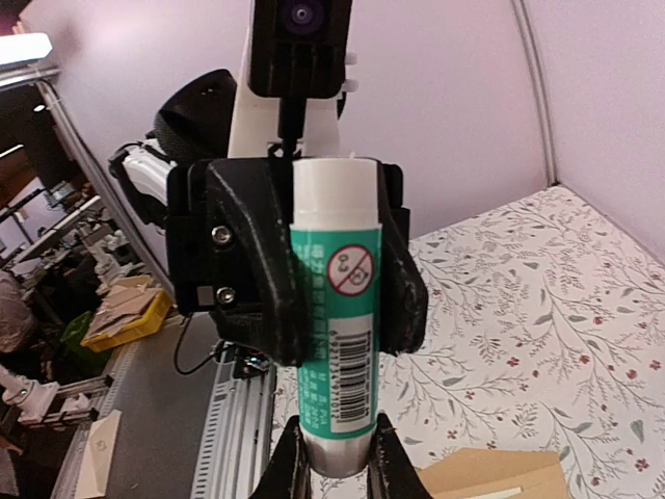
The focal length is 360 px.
If the photo were rotated 180 degrees, which side of the envelope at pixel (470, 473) would the white cap at pixel (336, 194) be on, left or right?
Answer: Right
To slip past the envelope without contact, should the gripper travel along the left or right part of the frame?
Answer: Left
